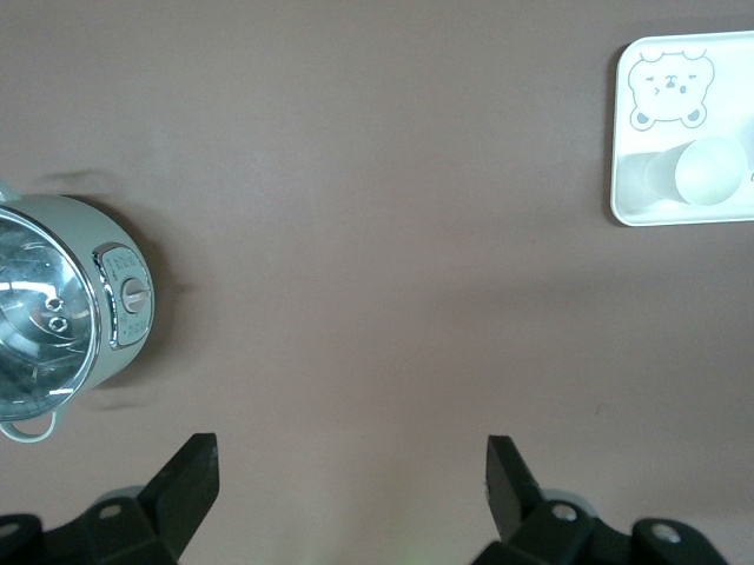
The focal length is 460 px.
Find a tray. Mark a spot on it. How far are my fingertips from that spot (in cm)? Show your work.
Where the fingertips would meet: at (352, 460), depth ~ 16.4 cm
Tray: at (685, 88), depth ~ 55.1 cm
Forward = object depth - fingertip depth = 55.1 - 16.4 = 38.7 cm
Right of the fingertips ~ 38.1 cm
Down from the fingertips ~ -30.5 cm
Distance = sqrt(forward**2 + right**2 + down**2) = sqrt(38.7**2 + 38.1**2 + (-30.5)**2) = 62.3 cm
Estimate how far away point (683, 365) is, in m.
0.624
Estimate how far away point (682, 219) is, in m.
0.578
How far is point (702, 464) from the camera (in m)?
0.653
